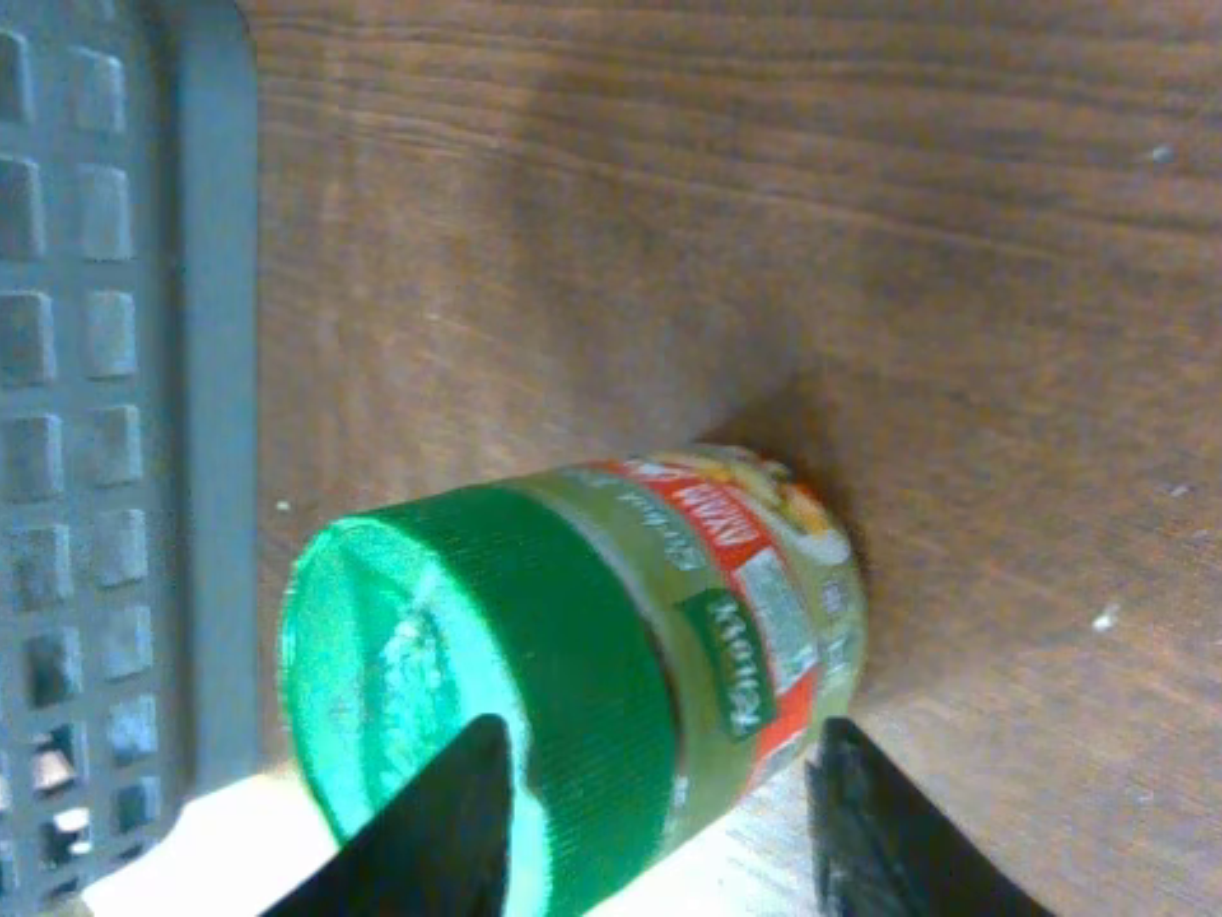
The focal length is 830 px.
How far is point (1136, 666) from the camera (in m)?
0.130
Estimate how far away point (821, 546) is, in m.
0.146
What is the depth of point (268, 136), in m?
0.284
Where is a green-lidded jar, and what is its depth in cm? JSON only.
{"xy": [609, 599], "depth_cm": 10.9}
